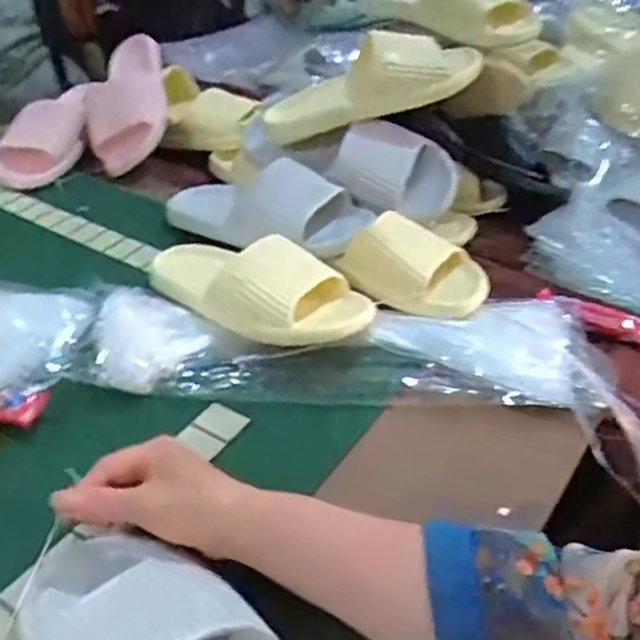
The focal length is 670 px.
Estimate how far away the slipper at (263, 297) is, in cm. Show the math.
Opposite edges: (174, 246), (353, 335)
True span parallel to the image plane ≈ 18.6 cm
Apparent span = √((353 - 174)² + (335 - 246)²) = 200 px
Distance from the camera = focal length · true span / apparent span = 670 · 18.6 / 200 = 62.3 cm
